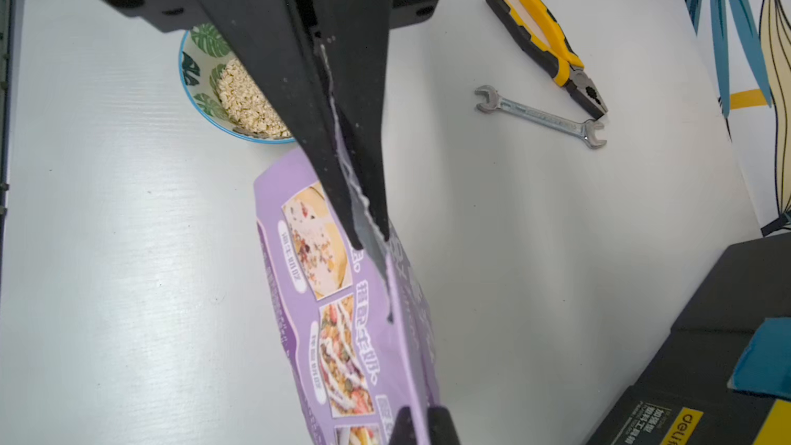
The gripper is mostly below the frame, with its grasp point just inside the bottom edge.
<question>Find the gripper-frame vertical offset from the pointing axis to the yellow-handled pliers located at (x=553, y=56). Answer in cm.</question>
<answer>Up: 6.8 centimeters.</answer>
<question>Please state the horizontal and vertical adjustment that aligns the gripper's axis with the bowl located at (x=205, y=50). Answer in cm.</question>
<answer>Left: 16.6 centimeters / up: 7.8 centimeters.</answer>
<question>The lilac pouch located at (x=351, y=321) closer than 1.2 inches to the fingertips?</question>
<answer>No.</answer>
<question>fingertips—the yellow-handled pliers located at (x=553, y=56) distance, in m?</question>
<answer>Roughly 0.380 meters.</answer>
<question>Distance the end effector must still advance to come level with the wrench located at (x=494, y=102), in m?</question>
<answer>Roughly 0.310 meters.</answer>
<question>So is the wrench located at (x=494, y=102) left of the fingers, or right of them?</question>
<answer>Right.</answer>
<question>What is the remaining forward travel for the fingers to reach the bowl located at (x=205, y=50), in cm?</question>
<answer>Roughly 22.9 centimeters.</answer>
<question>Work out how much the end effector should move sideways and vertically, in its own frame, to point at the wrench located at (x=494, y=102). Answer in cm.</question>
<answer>Right: 7.1 centimeters / up: 3.0 centimeters.</answer>
